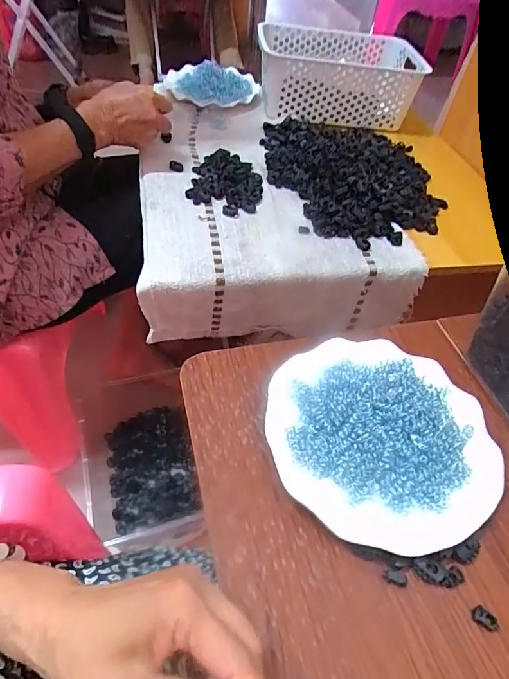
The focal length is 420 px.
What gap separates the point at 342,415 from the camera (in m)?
0.348

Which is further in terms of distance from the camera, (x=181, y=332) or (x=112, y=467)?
(x=112, y=467)

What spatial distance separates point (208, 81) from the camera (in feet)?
2.857

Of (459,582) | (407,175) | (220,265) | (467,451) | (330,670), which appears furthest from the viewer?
(407,175)

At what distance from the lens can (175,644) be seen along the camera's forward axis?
20.8cm

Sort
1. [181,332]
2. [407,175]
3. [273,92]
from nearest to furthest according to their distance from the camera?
[181,332]
[407,175]
[273,92]

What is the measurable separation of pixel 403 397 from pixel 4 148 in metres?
0.523

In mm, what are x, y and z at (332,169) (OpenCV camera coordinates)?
(119, -260, 649)

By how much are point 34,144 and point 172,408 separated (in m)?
0.557

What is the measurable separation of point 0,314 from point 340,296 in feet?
1.574

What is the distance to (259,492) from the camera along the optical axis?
334 millimetres

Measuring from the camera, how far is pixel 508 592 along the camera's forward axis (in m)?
0.302

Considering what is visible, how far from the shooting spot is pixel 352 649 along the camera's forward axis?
0.278 meters

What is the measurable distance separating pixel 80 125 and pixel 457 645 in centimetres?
70.3

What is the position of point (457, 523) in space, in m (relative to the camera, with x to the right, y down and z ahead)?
(0.149, 0.135, 0.312)

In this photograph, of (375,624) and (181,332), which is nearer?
(375,624)

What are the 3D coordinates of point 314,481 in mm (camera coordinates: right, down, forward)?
(46, 109, 325)

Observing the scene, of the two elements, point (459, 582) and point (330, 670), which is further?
point (459, 582)

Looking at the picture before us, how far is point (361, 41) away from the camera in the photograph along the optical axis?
915 mm

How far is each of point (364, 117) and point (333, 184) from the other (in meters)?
0.332

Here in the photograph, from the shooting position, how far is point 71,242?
618mm

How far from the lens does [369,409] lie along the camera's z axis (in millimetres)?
350

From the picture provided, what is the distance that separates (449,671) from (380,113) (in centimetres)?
89.5
